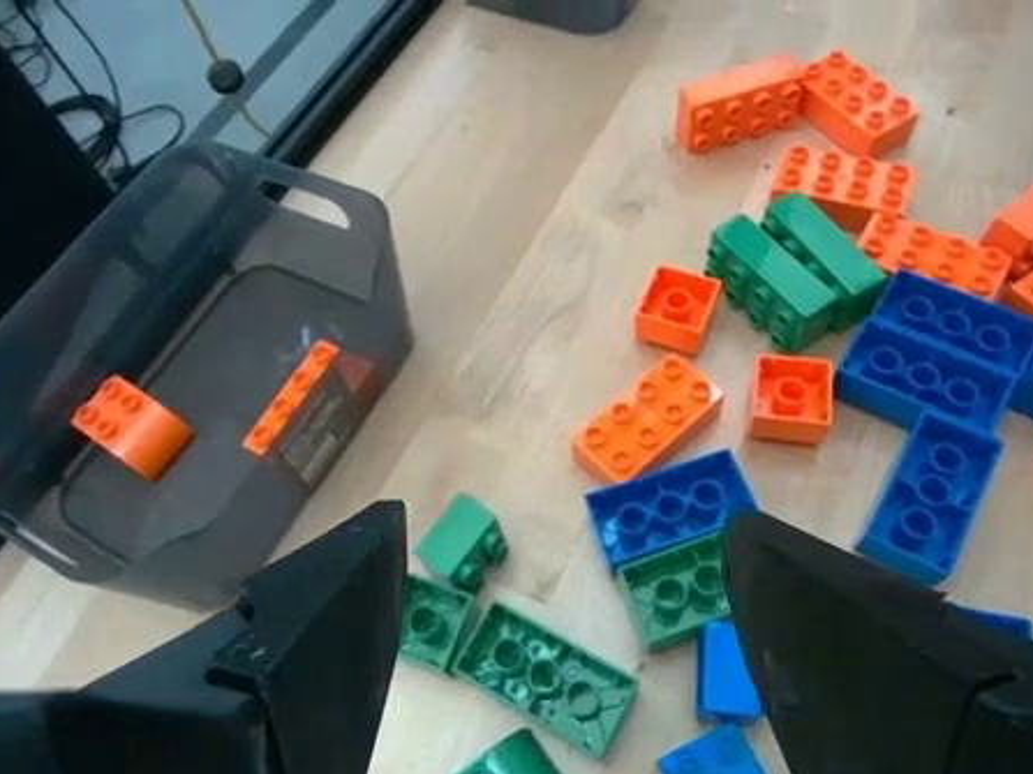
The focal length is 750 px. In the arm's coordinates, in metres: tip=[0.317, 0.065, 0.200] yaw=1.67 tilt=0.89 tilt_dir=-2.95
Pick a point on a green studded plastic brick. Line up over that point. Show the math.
Green studded plastic brick: at (523, 661)
Spot straight below the gripper: (594, 746)
Error right in the picture: about -0.026 m
Error up in the picture: about 0.032 m
Picture right, in the arm's axes = (cos(yaw), sin(yaw)) = (cos(1.67), sin(1.67)) = (-0.099, 0.995)
Picture up, in the arm's axes = (-sin(yaw), cos(yaw)) = (-0.995, -0.099)
Move = error right * picture right + error up * picture up = -0.026 * (-0.099, 0.995) + 0.032 * (-0.995, -0.099) = (-0.029, -0.029) m
New position = tip + move = (0.317, 0.065) + (-0.029, -0.029) = (0.288, 0.036) m
Length of the move = sqrt((-0.029)^2 + (-0.029)^2) = 0.041 m
Lined up to begin with (within 0.02 m)? 0.041 >= 0.02, so no
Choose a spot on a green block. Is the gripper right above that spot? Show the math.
Green block: at (671, 585)
Spot straight below the gripper: (594, 746)
Error right in the picture: about 0.035 m
Error up in the picture: about 0.060 m
Picture right, in the arm's axes = (cos(yaw), sin(yaw)) = (cos(1.67), sin(1.67)) = (-0.099, 0.995)
Picture up, in the arm's axes = (-sin(yaw), cos(yaw)) = (-0.995, -0.099)
Move = error right * picture right + error up * picture up = 0.035 * (-0.099, 0.995) + 0.060 * (-0.995, -0.099) = (-0.063, 0.029) m
New position = tip + move = (0.317, 0.065) + (-0.063, 0.029) = (0.254, 0.094) m
Length of the move = sqrt((-0.063)^2 + 0.029^2) = 0.069 m
Lined up (within 0.02 m)? 0.069 >= 0.02, so no
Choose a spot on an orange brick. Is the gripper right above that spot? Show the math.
Orange brick: at (645, 426)
Spot straight below the gripper: (594, 746)
Error right in the picture: about 0.031 m
Error up in the picture: about 0.129 m
Picture right, in the arm's axes = (cos(yaw), sin(yaw)) = (cos(1.67), sin(1.67)) = (-0.099, 0.995)
Picture up, in the arm's axes = (-sin(yaw), cos(yaw)) = (-0.995, -0.099)
Move = error right * picture right + error up * picture up = 0.031 * (-0.099, 0.995) + 0.129 * (-0.995, -0.099) = (-0.131, 0.018) m
New position = tip + move = (0.317, 0.065) + (-0.131, 0.018) = (0.186, 0.083) m
Length of the move = sqrt((-0.131)^2 + 0.018^2) = 0.132 m
Lined up (within 0.02 m)? 0.132 >= 0.02, so no
